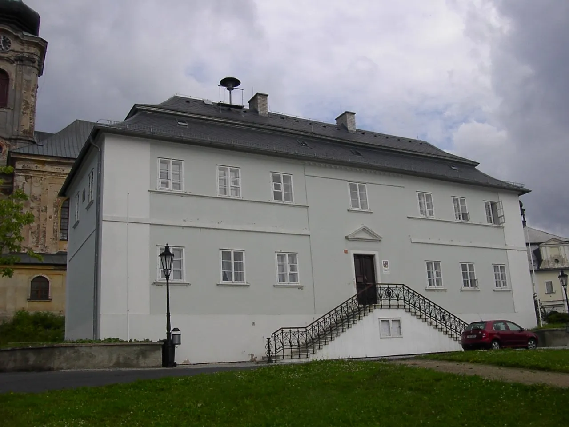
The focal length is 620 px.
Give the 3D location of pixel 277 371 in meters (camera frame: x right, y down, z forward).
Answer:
(-0.16, 3.61, 14.15)

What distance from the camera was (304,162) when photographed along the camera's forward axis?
27.7 metres

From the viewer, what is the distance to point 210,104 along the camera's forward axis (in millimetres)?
32094

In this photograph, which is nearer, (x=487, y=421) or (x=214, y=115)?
(x=487, y=421)

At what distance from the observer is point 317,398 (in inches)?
421

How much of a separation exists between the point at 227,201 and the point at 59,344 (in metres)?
9.55

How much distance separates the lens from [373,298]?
27500mm

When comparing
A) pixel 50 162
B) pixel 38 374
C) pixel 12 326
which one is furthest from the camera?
pixel 50 162

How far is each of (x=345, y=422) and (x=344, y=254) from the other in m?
18.5

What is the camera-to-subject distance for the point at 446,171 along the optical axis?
3353 cm

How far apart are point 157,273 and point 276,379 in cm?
1102

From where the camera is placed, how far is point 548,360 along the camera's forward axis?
14516mm

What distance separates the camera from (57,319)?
40.6 meters

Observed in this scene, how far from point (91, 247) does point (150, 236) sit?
2.75 metres

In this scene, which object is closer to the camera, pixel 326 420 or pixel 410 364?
pixel 326 420

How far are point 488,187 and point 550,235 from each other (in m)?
43.9

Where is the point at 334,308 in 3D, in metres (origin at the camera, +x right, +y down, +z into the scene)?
(2.14, 4.04, 26.39)

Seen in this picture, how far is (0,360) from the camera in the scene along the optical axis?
17.9 metres

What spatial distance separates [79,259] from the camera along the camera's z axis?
26.8 metres

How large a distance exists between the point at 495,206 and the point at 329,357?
15.3m

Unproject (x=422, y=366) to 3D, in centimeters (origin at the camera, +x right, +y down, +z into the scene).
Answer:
(314, 348, 1402)

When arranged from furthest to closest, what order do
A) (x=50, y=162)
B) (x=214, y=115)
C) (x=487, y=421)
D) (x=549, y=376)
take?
1. (x=50, y=162)
2. (x=214, y=115)
3. (x=549, y=376)
4. (x=487, y=421)

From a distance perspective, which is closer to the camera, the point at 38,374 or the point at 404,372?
the point at 404,372
